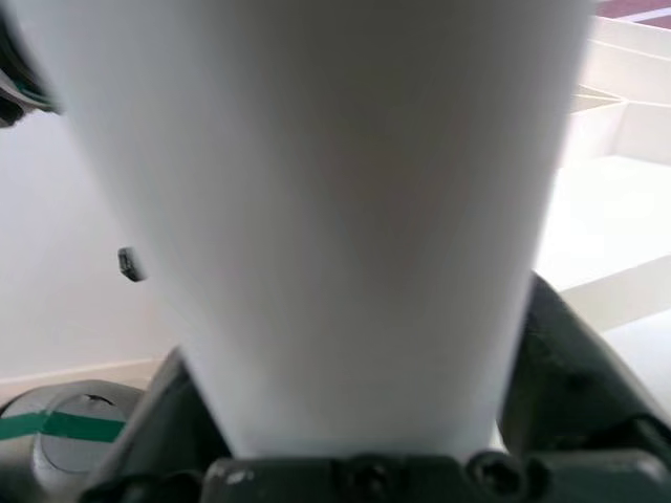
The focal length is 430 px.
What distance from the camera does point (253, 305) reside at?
0.195 feet

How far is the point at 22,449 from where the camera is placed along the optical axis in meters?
0.223

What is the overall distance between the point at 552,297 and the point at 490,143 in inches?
1.53

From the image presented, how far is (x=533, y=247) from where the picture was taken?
6.5 centimetres

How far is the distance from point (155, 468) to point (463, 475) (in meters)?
0.044

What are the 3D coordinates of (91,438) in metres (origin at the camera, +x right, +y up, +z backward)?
(-0.136, -0.107, -0.233)

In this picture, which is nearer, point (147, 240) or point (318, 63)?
point (318, 63)

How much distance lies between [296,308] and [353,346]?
1.0cm

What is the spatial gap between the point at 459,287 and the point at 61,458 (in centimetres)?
25.4

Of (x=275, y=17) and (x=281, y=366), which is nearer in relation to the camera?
(x=275, y=17)

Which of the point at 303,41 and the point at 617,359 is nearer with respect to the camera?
the point at 303,41

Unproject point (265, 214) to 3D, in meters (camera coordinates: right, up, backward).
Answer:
(-0.009, 0.004, -0.052)

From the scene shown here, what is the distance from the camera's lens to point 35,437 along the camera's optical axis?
0.228 metres

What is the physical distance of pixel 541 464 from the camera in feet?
0.175

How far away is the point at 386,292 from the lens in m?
0.056

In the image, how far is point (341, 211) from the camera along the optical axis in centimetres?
5.0

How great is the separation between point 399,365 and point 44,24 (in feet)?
0.209

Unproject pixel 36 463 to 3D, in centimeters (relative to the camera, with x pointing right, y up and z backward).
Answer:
(-15.6, -11.3, -21.8)

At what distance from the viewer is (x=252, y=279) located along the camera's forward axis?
0.187ft

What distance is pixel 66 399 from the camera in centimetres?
24.7

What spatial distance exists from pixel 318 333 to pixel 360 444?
0.075ft
